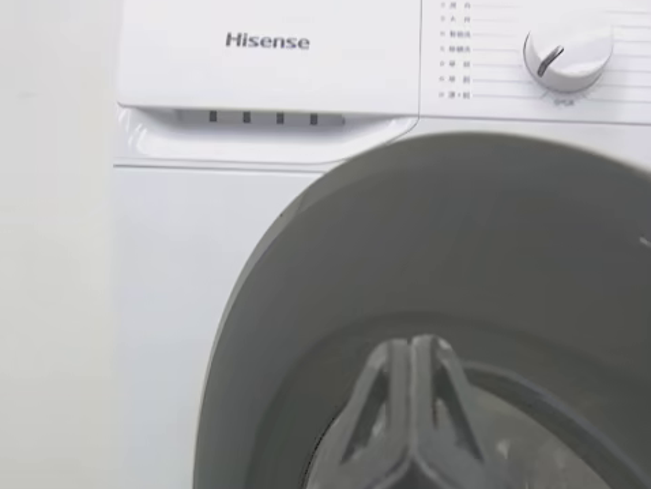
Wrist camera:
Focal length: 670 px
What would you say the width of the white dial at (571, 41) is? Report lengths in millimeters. 58 millimeters
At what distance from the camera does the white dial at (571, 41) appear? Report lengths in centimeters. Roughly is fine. 44 centimeters
